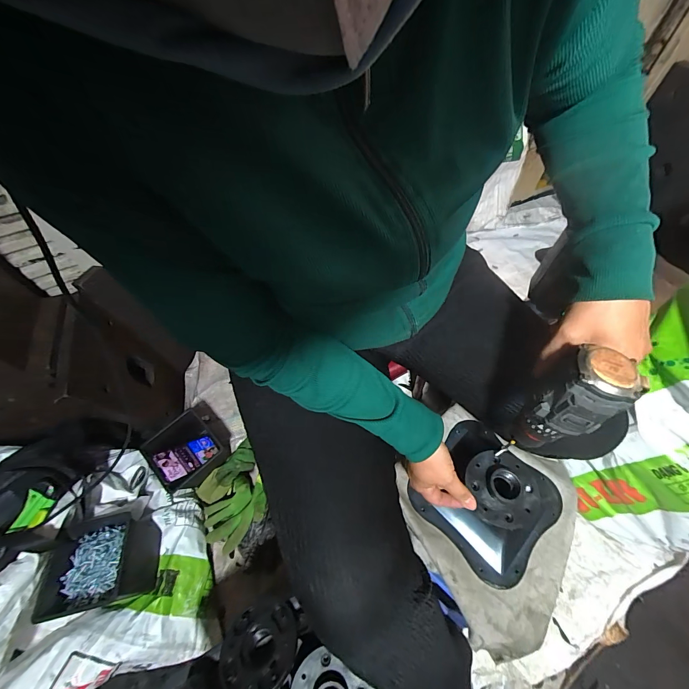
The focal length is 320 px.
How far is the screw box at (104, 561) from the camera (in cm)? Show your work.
Edge pixels: (32, 621), (150, 515)
Actual span ≈ 28.3 cm
Apparent span = √((150 - 32)² + (621 - 515)²) = 159 px
Depth = focal length × actual span / apparent span = 320 × 28.3 / 159 = 57.0 cm
